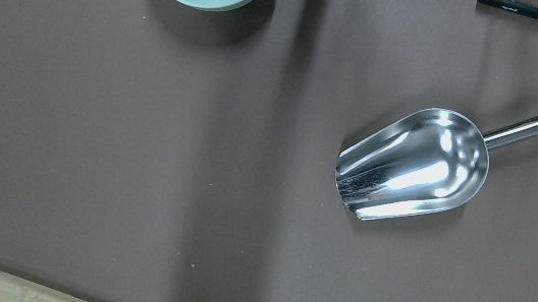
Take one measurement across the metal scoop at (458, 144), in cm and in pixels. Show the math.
Actual size ~ 8.4 cm
Opposite edges: (453, 112), (469, 199)
Apparent size = sqrt((469 - 453)**2 + (199 - 112)**2) = 88 px
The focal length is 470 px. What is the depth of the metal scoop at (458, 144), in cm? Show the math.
Depth = focal length * actual size / apparent size = 470 * 8.4 / 88 = 44.9 cm
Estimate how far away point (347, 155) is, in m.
0.471
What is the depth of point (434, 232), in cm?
47.8
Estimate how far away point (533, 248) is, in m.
0.478
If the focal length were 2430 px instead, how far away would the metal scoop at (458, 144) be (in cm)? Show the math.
Depth = focal length * actual size / apparent size = 2430 * 8.4 / 88 = 232.0 cm
